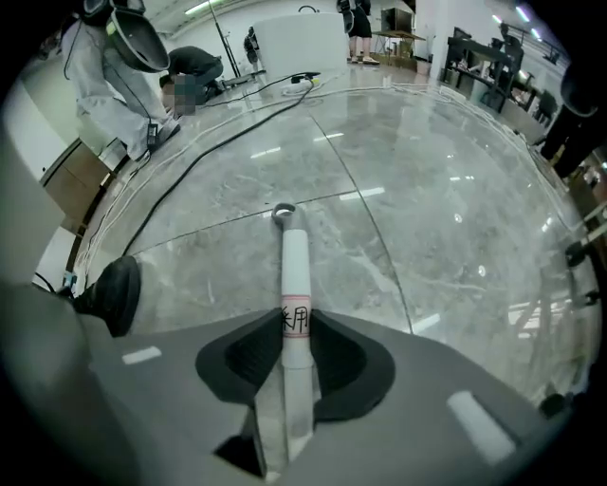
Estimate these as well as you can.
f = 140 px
(1) I want to know how far the spot at pixel 335,176 is from the white cylindrical broom handle at 296,267. I need it in centimeters.
Solution: roughly 12.5 centimeters
(2) Depth check: which is nearer the camera, the spot at pixel 169,225 or the spot at pixel 364,313?
Solution: the spot at pixel 364,313
(3) How far away does the white cylindrical broom handle at 296,267 sit from the point where this was shot in centimeters?
Solution: roughly 11.7 centimeters
(4) Find the difference in distance from the camera, the spot at pixel 263,121 versus the spot at pixel 353,212. I need it in centimeters.
Solution: roughly 14.4 centimeters
